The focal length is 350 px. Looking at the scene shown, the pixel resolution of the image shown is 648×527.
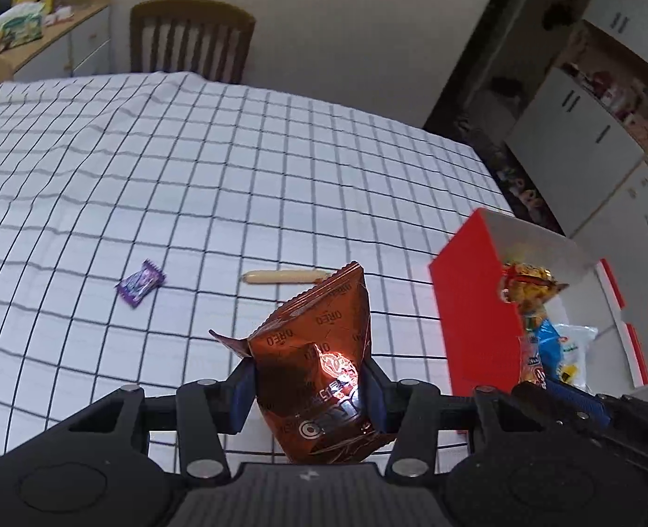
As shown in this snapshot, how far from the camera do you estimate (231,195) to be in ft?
1.247

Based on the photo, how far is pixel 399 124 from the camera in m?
0.610

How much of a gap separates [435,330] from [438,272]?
0.219 feet

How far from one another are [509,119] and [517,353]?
8.597 feet

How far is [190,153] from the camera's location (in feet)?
1.326

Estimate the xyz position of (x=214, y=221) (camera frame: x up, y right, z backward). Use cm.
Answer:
(4.4, -11.4, -35.1)

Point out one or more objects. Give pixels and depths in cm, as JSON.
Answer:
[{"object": "copper-brown Oreo bag", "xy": [316, 367], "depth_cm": 13.1}, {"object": "purple candy", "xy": [140, 282], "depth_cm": 27.7}]

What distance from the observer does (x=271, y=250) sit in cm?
35.2

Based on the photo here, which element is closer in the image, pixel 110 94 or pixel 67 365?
pixel 67 365

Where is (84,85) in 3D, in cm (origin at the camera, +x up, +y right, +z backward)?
(31.6, -40.5, -43.9)

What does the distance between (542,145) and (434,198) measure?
2.053 meters

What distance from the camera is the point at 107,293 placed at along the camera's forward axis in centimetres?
26.9

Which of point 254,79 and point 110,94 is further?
point 254,79

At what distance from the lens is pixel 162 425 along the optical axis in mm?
84

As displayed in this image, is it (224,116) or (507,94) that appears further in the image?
(507,94)

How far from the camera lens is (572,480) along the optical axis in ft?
0.150

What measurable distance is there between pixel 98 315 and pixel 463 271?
1.137ft

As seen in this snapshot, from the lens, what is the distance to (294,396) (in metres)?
0.128
